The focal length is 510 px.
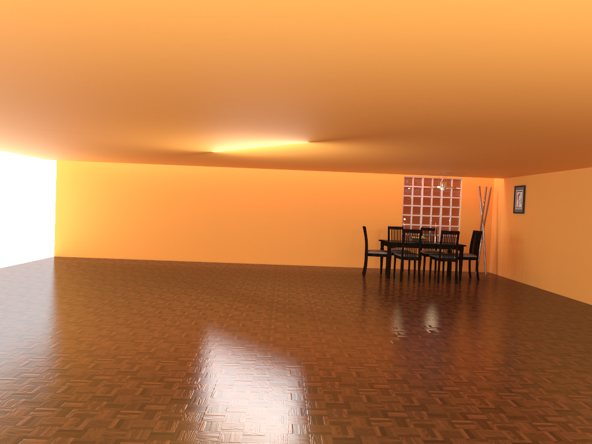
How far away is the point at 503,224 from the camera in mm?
8963

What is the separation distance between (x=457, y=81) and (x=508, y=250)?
6.92 metres

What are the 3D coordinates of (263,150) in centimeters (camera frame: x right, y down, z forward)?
(-38, -84, 601)

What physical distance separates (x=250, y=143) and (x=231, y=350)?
7.93 ft

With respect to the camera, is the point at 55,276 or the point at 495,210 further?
the point at 495,210

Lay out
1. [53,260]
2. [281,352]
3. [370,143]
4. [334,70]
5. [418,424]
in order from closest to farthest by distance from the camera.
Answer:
[334,70] < [418,424] < [281,352] < [370,143] < [53,260]

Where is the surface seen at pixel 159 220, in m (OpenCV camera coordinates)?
(-2.48, -0.03, 9.34)

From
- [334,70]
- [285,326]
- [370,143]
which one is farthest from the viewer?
[370,143]

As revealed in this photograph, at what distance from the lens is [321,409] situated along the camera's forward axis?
2.72 meters

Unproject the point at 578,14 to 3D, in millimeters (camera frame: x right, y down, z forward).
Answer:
(903, -665, 1639)

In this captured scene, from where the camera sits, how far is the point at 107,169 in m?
9.29

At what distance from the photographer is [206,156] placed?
277 inches

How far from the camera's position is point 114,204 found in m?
9.31

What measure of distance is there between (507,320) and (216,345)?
3054 mm

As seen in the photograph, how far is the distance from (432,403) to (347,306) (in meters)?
2.80

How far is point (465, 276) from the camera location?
881cm

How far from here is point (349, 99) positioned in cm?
303

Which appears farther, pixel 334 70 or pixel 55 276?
pixel 55 276

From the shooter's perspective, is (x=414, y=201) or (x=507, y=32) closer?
(x=507, y=32)

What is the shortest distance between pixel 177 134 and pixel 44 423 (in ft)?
10.1

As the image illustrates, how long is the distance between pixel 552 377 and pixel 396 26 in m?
2.71

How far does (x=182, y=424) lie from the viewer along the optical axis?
246 cm

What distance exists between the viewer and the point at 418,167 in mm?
7541
